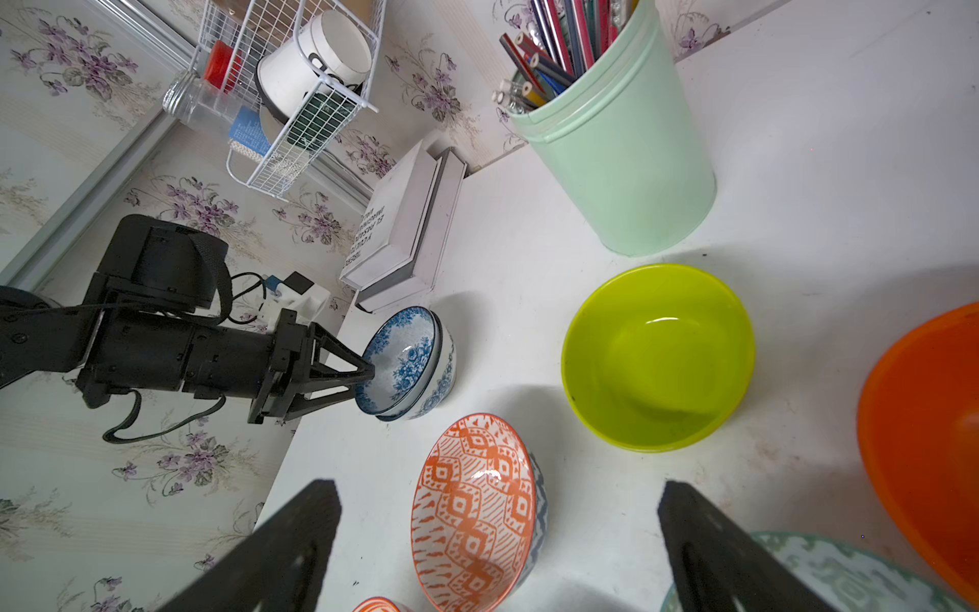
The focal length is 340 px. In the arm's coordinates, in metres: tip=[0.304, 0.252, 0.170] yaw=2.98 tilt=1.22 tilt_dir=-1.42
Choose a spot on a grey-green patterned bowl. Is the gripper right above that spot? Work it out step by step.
Grey-green patterned bowl: at (858, 583)
Where the gripper would land: (679, 542)
Offset right in the picture ~ 0.069 m
Offset up in the picture ~ -0.016 m
Picture right, in the arm's axes = (cos(yaw), sin(yaw)) = (cos(2.98), sin(2.98)) = (-0.987, 0.161)
Picture up, in the arm's axes = (-sin(yaw), cos(yaw)) = (-0.161, -0.987)
Move = offset right * picture right + offset up * picture up = 0.069 * (-0.987, 0.161) + (-0.016) * (-0.161, -0.987) = (-0.066, 0.027) m
Target = tip + move = (0.304, 0.252) + (-0.066, 0.027) = (0.238, 0.279) m
Distance to move = sqrt((-0.066)**2 + 0.027**2) = 0.071 m
Lined up (within 0.02 m)? 0.071 >= 0.02, so no
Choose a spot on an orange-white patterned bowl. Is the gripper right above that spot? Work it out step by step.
Orange-white patterned bowl: at (481, 502)
Where the gripper would land: (679, 542)
Offset right in the picture ~ -0.141 m
Offset up in the picture ~ 0.030 m
Picture right, in the arm's axes = (cos(yaw), sin(yaw)) = (cos(2.98), sin(2.98)) = (-0.987, 0.161)
Picture up, in the arm's axes = (-sin(yaw), cos(yaw)) = (-0.161, -0.987)
Move = offset right * picture right + offset up * picture up = -0.141 * (-0.987, 0.161) + 0.030 * (-0.161, -0.987) = (0.134, -0.052) m
Target = tip + move = (0.304, 0.252) + (0.134, -0.052) = (0.438, 0.200) m
Distance to move = sqrt(0.134**2 + (-0.052)**2) = 0.144 m
Lined up (within 0.02 m)? 0.144 >= 0.02, so no
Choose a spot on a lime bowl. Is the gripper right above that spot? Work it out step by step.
Lime bowl: at (658, 358)
Where the gripper would land: (679, 542)
Offset right in the picture ~ 0.019 m (measured parallel to the ground, though from here the point appears left of the landing spot)
Offset up in the picture ~ 0.100 m
Picture right, in the arm's axes = (cos(yaw), sin(yaw)) = (cos(2.98), sin(2.98)) = (-0.987, 0.161)
Picture up, in the arm's axes = (-sin(yaw), cos(yaw)) = (-0.161, -0.987)
Move = offset right * picture right + offset up * picture up = 0.019 * (-0.987, 0.161) + 0.100 * (-0.161, -0.987) = (-0.035, -0.096) m
Target = tip + move = (0.304, 0.252) + (-0.035, -0.096) = (0.269, 0.156) m
Distance to move = sqrt((-0.035)**2 + (-0.096)**2) = 0.102 m
Lined up (within 0.02 m)? 0.102 >= 0.02, so no
